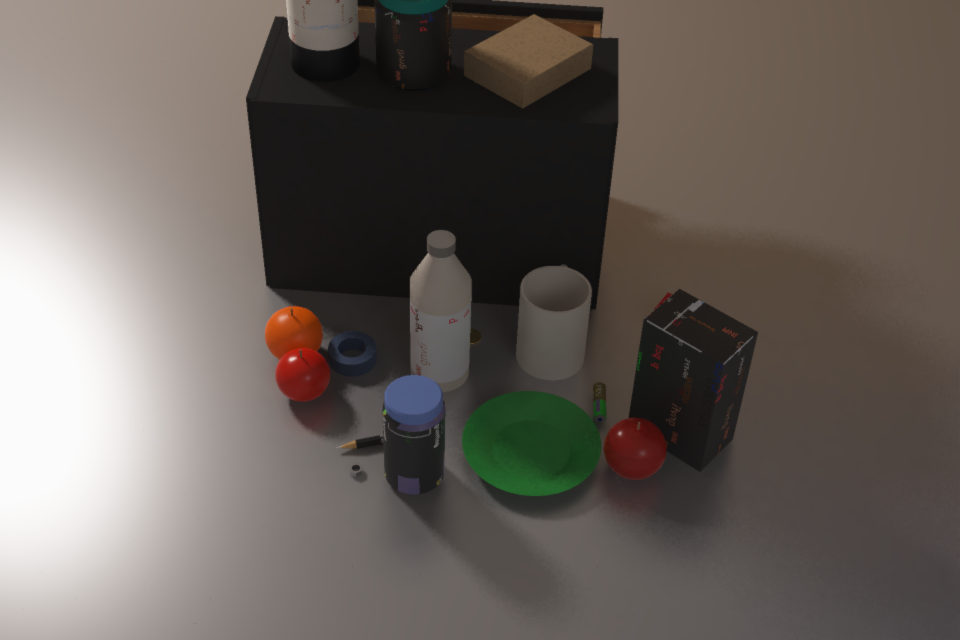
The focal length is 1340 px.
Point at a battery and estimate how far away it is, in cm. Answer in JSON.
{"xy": [599, 402], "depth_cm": 147.4}
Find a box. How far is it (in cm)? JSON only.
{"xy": [692, 376], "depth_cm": 135.1}
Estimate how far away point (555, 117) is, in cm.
142.4
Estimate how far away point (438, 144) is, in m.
1.45
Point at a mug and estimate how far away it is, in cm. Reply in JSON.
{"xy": [553, 332], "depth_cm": 146.5}
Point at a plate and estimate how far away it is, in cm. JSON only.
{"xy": [531, 443], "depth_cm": 144.1}
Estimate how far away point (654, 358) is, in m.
1.38
